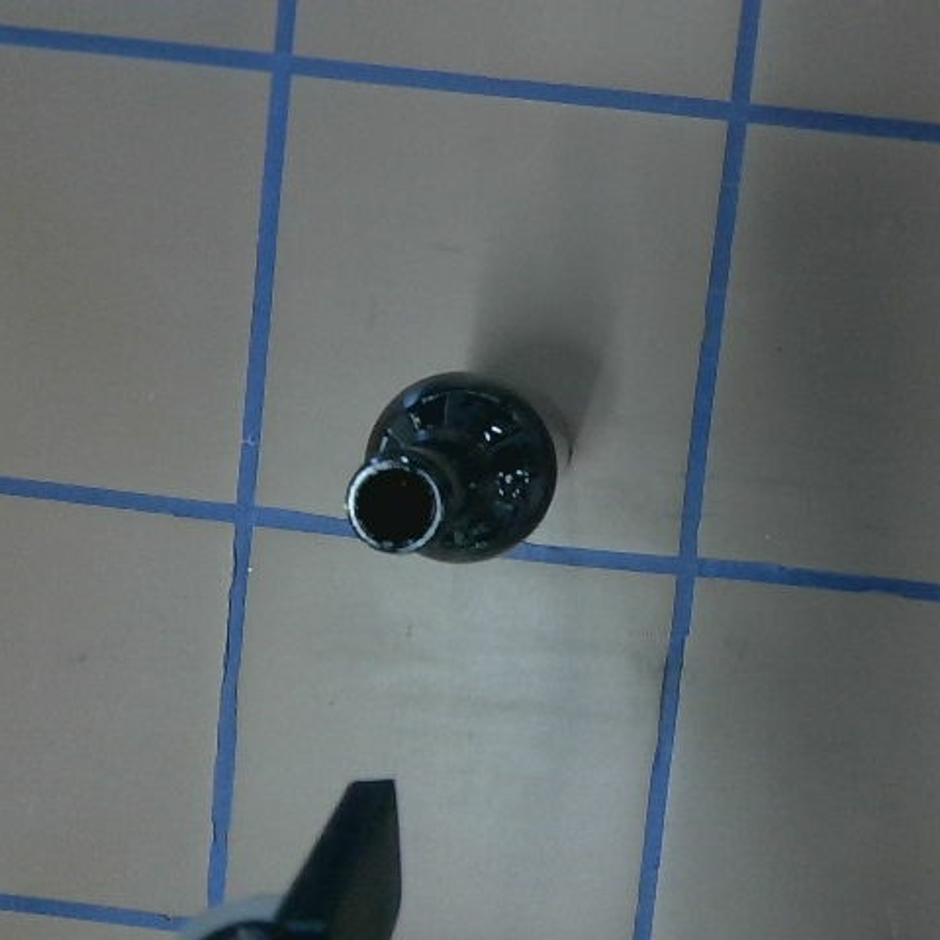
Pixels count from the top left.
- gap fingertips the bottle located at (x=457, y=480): 4.7in
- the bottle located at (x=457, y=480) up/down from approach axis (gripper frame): up: 1.8in
